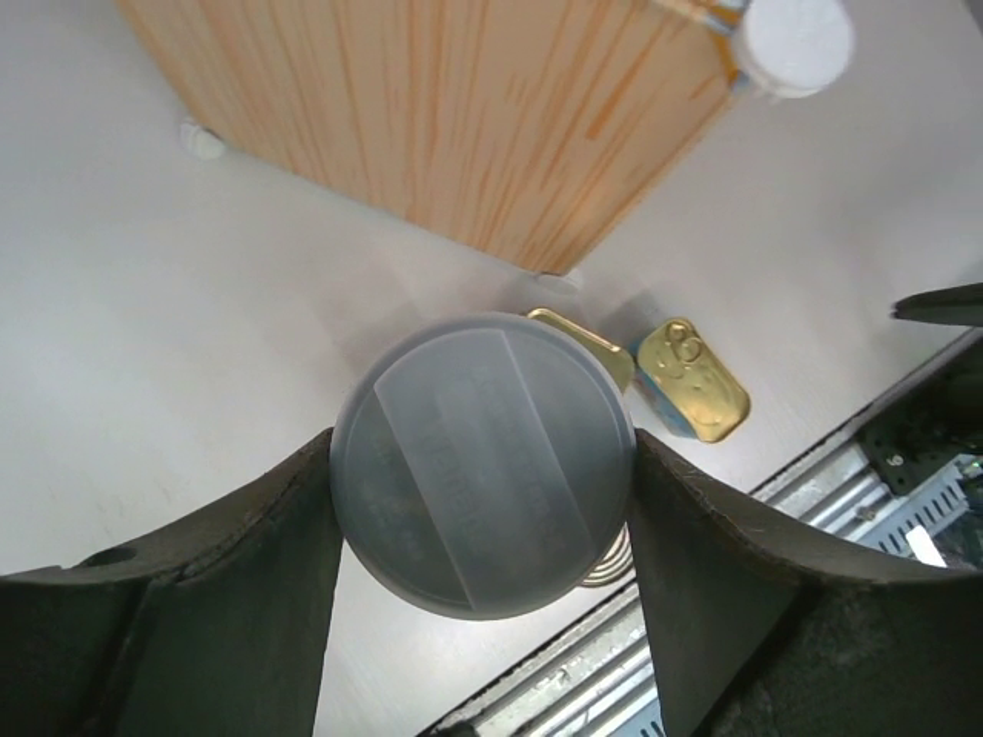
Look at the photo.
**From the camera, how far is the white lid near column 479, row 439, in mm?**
It's about 125 millimetres away.

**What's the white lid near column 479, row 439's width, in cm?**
I'd say 7 centimetres.

